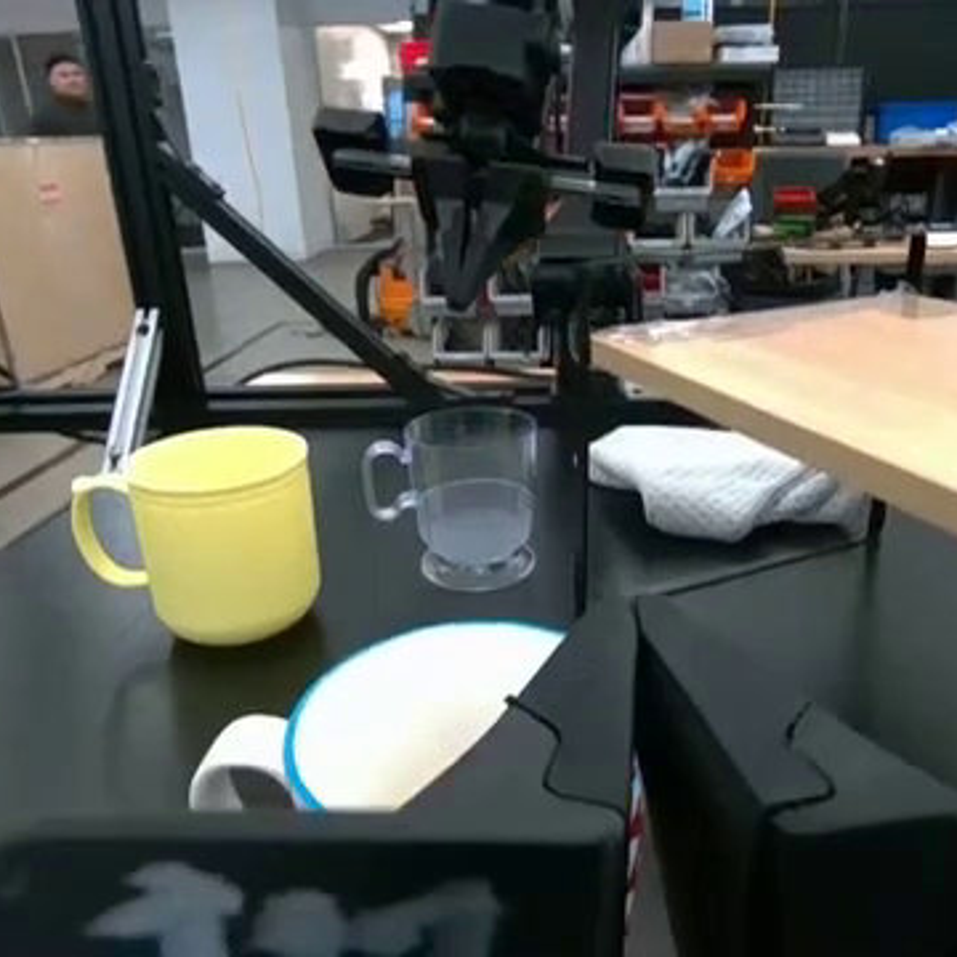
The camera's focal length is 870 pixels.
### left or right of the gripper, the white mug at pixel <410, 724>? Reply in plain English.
The lateral correction needed for the white mug at pixel <410, 724> is to the left.

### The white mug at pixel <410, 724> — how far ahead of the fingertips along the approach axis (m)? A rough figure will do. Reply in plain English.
The remaining forward travel before the fingers are even with the white mug at pixel <410, 724> is 0.09 metres.

